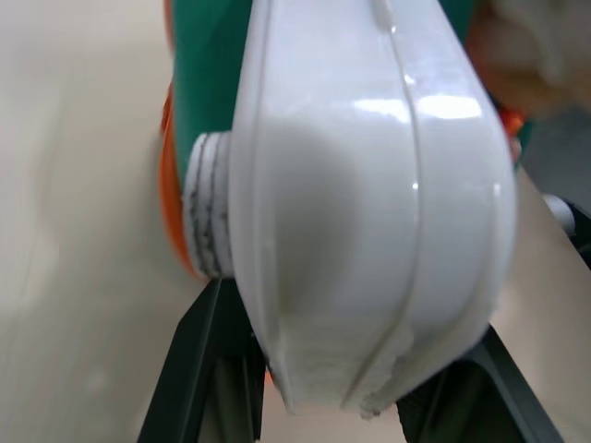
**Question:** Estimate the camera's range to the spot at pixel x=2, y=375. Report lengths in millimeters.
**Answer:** Roughly 190 millimeters.

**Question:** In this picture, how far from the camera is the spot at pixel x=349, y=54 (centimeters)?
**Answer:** Estimated at 5.6 centimeters.

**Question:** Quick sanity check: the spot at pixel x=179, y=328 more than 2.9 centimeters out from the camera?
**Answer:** yes

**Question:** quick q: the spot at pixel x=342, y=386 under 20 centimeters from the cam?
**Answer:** yes

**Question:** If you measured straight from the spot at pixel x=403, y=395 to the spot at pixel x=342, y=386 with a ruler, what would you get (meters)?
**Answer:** It comes to 0.013 meters.

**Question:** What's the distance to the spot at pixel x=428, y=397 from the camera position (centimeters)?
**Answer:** Estimated at 6.6 centimeters.

